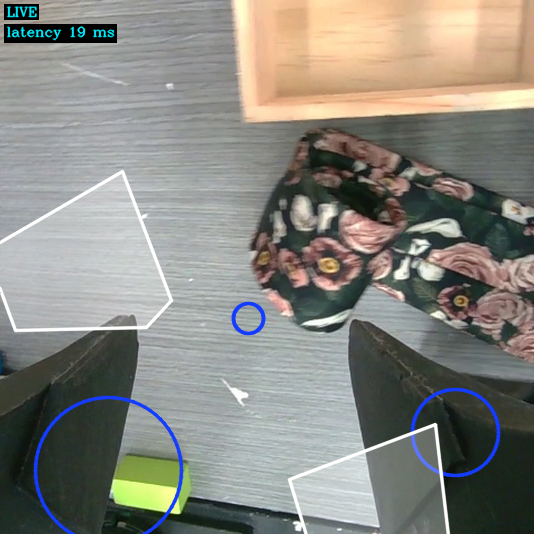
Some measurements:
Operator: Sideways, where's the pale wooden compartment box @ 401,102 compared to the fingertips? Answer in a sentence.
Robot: Measured sideways from the fingers, the position of the pale wooden compartment box @ 401,102 is 2.3 inches to the right.
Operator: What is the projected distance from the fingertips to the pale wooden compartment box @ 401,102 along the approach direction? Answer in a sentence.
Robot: Projected onto the approach axis, the distance from the fingertips to the pale wooden compartment box @ 401,102 comes to 3.2 inches.
